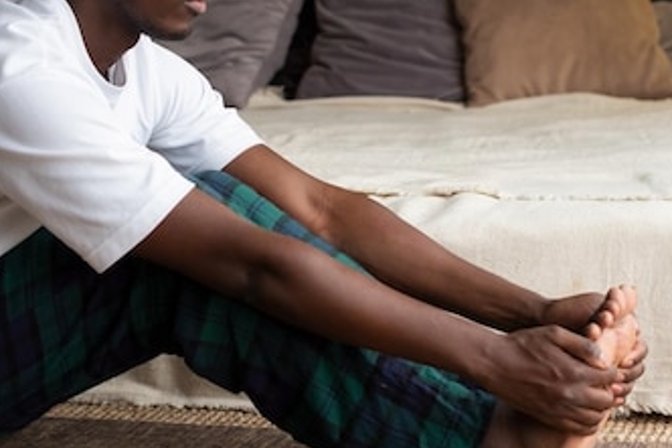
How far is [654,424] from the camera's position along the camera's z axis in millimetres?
2804

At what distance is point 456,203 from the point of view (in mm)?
2976

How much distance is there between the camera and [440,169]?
10.9ft

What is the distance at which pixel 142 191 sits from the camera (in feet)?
7.13

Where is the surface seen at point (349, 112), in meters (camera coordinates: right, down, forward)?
(0.03, -0.26, 4.33)

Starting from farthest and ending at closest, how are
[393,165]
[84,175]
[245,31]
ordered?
1. [245,31]
2. [393,165]
3. [84,175]

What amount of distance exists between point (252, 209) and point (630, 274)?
0.69 m

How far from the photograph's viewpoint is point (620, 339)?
2228 mm

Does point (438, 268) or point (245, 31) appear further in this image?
point (245, 31)

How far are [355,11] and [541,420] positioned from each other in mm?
2559

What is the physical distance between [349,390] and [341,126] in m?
1.79

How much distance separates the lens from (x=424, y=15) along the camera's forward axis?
183 inches

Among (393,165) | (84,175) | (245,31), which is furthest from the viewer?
(245,31)

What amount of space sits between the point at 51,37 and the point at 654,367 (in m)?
1.07

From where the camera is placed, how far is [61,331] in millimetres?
2347

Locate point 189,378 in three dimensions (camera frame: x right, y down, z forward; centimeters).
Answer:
(-24, 25, 298)

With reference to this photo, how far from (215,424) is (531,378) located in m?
0.80

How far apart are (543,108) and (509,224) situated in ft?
4.81

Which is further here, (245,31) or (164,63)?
(245,31)

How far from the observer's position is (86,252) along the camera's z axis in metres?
2.20

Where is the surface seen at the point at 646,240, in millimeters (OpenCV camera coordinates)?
(468, 24, 2798)

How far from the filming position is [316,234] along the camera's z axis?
8.43ft
